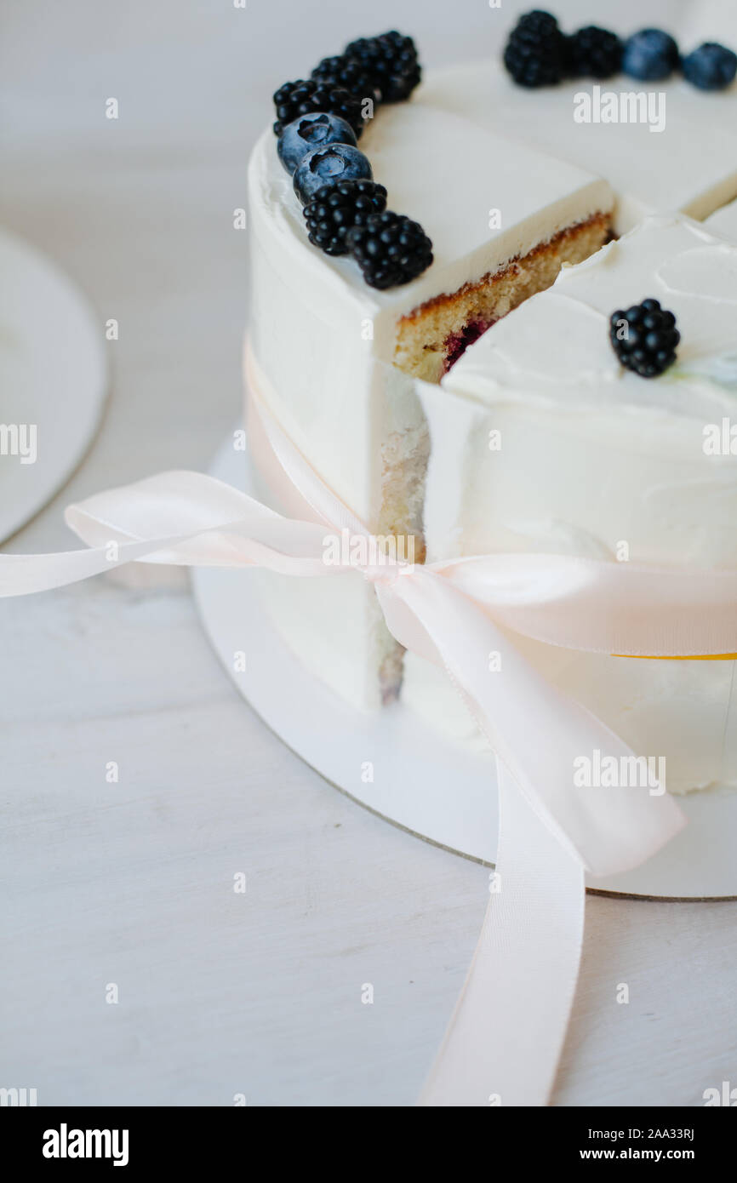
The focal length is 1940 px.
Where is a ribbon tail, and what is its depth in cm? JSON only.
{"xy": [516, 971], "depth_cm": 45.7}
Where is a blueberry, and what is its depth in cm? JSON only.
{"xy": [311, 136], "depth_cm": 49.5}
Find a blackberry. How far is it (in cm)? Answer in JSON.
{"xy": [315, 102], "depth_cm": 50.7}
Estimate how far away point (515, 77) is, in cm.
56.0
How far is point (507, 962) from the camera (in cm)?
45.9
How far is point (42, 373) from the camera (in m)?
0.630
